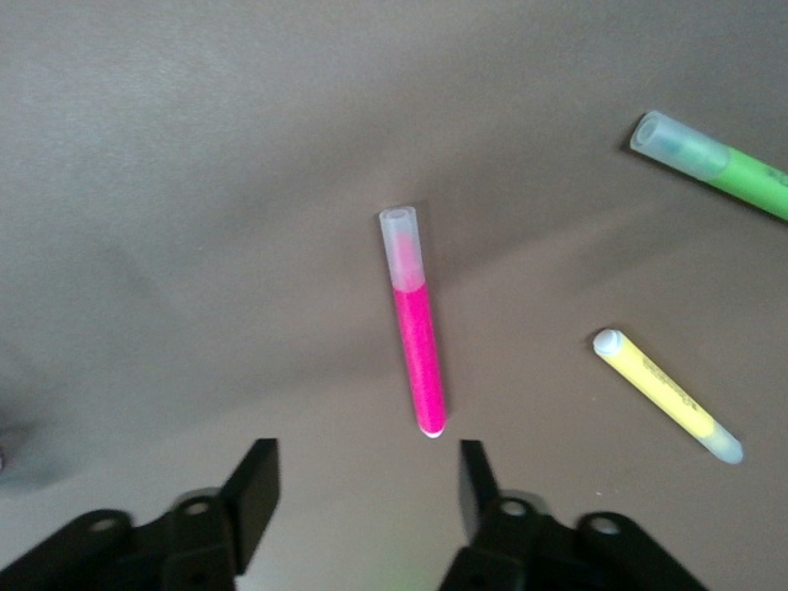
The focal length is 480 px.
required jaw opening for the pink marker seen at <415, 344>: 1.6 centimeters
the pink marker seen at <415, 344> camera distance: 23.7 centimeters
